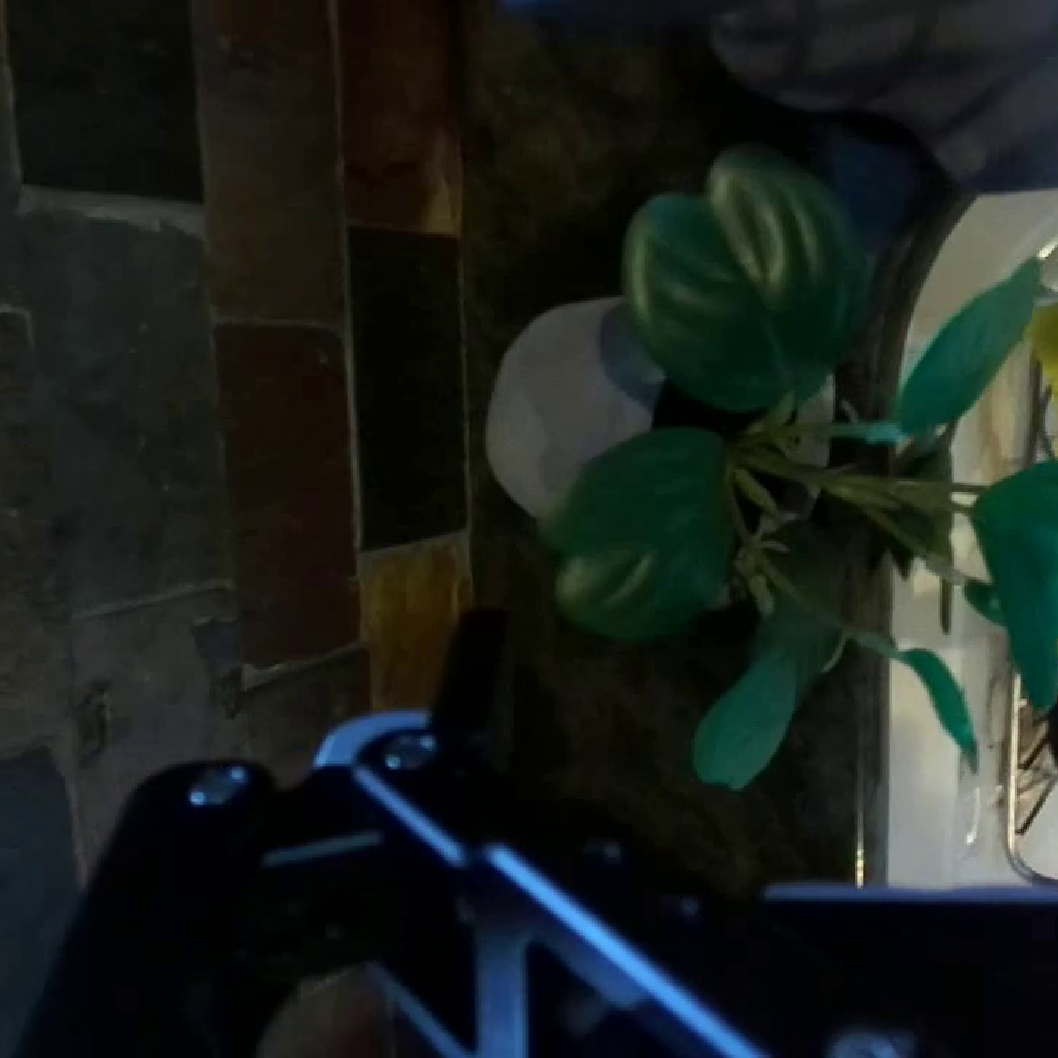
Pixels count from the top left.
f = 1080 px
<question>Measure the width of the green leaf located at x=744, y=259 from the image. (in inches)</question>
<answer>1.9 in.</answer>
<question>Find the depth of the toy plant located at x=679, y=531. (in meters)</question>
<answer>0.237 m.</answer>
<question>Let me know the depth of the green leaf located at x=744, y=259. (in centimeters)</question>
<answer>21.2 cm.</answer>
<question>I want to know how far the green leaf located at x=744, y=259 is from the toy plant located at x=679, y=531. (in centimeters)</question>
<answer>6.0 cm.</answer>
